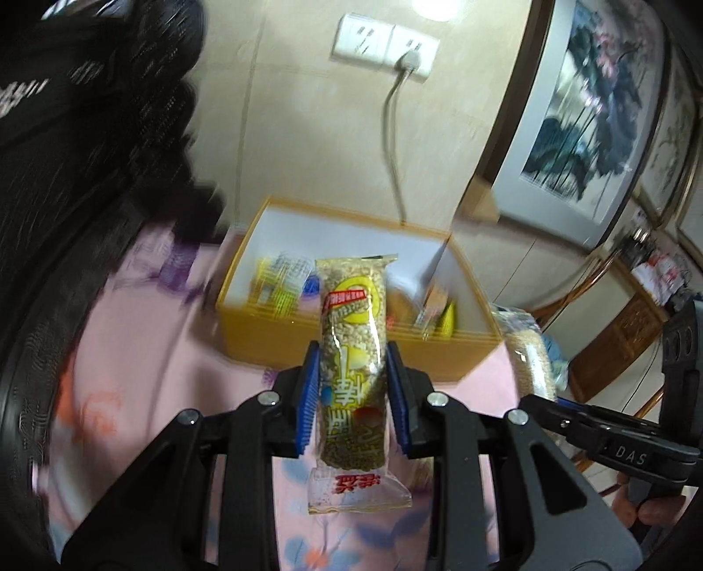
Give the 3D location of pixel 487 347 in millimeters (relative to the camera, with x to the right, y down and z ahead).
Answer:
(165, 83, 292)

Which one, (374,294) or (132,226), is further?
(132,226)

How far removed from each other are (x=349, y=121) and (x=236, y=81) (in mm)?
219

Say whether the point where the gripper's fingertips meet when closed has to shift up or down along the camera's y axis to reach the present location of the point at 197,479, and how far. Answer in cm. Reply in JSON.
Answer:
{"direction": "down", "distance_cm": 1.7}

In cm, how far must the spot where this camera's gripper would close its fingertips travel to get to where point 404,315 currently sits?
25.5

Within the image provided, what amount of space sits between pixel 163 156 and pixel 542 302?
1266 millimetres

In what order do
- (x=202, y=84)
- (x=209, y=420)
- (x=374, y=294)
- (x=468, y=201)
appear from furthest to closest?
1. (x=468, y=201)
2. (x=202, y=84)
3. (x=374, y=294)
4. (x=209, y=420)

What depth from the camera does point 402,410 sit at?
78mm

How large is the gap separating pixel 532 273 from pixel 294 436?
3.102 ft

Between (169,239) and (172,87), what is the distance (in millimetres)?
290

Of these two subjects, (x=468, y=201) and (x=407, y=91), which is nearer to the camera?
(x=407, y=91)

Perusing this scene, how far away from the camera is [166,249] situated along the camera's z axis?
42.1 centimetres

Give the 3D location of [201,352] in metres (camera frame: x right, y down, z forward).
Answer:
(-0.195, 0.095, 0.307)

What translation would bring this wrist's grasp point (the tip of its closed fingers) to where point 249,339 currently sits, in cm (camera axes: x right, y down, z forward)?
(-10.8, 2.9, 13.8)

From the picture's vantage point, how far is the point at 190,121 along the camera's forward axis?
1.209ft

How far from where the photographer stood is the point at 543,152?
45.0 cm

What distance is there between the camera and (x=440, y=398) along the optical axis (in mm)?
80

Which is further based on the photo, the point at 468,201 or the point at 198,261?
the point at 468,201

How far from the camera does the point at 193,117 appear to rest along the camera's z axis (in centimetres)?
36.4

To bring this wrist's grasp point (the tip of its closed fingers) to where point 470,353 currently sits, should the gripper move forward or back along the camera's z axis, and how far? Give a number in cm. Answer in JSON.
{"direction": "forward", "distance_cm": 16.9}

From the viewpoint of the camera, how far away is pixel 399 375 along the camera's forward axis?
0.095m

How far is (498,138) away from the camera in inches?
16.99

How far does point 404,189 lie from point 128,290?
55.5 cm

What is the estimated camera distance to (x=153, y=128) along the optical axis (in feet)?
0.966

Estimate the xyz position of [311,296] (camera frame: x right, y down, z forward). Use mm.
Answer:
(-53, 23, 360)

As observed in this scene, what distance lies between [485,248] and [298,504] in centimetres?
70.2

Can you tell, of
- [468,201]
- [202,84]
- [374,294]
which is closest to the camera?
[374,294]
